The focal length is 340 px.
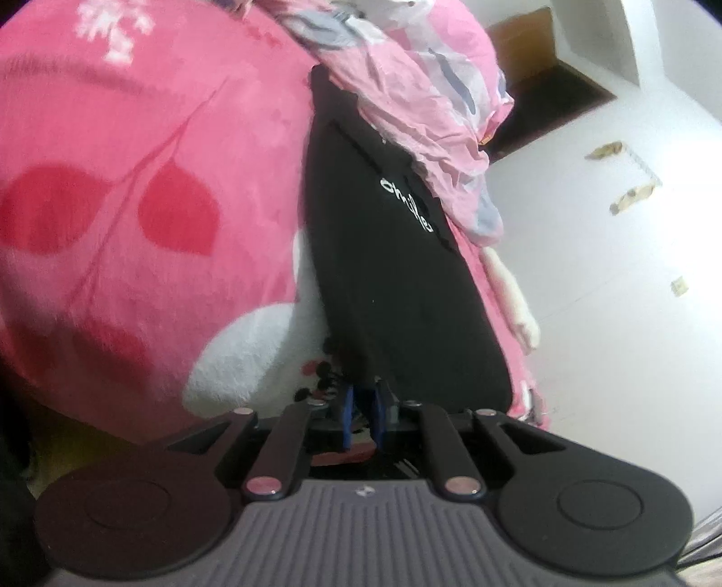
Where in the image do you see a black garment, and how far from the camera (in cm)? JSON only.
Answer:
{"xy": [397, 280], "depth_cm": 31.5}

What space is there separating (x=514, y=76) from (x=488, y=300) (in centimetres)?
258.6

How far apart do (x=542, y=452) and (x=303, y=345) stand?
14.9cm

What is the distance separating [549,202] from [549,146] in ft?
1.691

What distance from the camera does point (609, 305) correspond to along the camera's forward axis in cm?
141.3

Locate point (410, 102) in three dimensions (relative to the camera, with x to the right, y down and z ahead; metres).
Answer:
(0.118, -0.509, 0.713)

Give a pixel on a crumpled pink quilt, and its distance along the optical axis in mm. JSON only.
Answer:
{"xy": [419, 90], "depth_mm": 713}

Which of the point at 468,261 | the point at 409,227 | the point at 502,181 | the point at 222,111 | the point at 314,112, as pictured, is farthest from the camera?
the point at 502,181

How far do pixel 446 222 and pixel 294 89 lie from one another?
1.403 ft

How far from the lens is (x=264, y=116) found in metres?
0.244

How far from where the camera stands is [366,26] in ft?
2.047

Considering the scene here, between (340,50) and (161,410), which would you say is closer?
(161,410)

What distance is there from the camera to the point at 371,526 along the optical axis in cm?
4.9

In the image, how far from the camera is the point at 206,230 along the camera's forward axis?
15.5cm

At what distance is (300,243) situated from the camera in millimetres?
212

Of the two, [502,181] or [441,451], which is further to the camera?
[502,181]

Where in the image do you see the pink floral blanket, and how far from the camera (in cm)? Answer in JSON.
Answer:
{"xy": [136, 217], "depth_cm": 12.3}

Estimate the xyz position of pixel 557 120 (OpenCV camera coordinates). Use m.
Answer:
(1.462, -1.415, 1.933)

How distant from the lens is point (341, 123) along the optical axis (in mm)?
408

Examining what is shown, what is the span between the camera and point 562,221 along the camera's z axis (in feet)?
5.635
